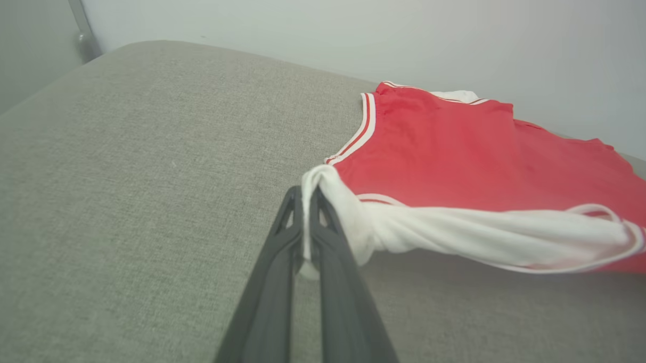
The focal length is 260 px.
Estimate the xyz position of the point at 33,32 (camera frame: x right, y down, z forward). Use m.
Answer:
(-0.571, -0.293, 0.459)

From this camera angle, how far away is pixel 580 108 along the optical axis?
1.806 feet

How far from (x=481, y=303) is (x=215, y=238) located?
0.185 m

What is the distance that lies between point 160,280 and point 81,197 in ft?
0.298

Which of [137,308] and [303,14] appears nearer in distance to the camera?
[137,308]

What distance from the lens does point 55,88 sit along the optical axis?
0.853 ft

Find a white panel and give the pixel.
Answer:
(485, 238)

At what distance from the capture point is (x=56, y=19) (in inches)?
19.59

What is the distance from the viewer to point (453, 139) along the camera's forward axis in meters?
0.280

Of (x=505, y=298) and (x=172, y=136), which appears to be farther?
(x=172, y=136)

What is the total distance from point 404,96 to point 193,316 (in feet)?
1.049

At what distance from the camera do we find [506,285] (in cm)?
19.1

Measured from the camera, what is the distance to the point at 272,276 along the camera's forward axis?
0.218 ft

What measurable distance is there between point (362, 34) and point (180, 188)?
0.470 meters

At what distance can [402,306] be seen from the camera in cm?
16.9

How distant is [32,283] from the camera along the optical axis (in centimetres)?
13.7

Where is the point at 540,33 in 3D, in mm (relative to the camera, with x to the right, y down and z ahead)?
(405, -275, 463)

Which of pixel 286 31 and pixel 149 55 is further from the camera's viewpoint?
pixel 286 31
